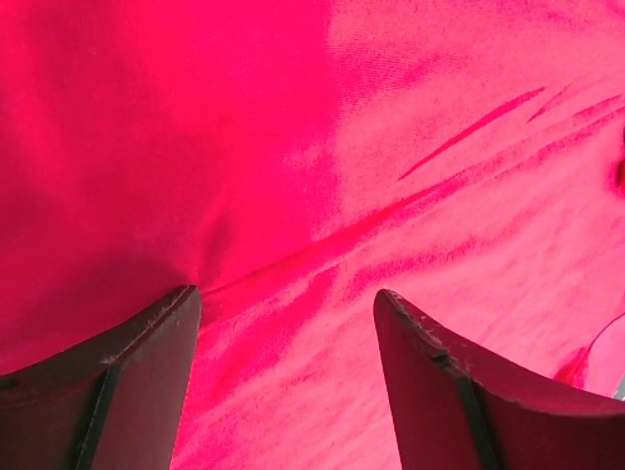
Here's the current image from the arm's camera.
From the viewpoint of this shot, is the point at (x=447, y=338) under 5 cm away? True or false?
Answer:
false
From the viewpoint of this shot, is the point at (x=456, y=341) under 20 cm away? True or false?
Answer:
true
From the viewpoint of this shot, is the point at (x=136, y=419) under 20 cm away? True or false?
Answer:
true
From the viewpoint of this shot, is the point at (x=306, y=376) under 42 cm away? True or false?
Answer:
true
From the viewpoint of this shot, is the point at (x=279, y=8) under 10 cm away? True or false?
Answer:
false
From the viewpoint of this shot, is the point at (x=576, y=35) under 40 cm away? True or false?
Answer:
true
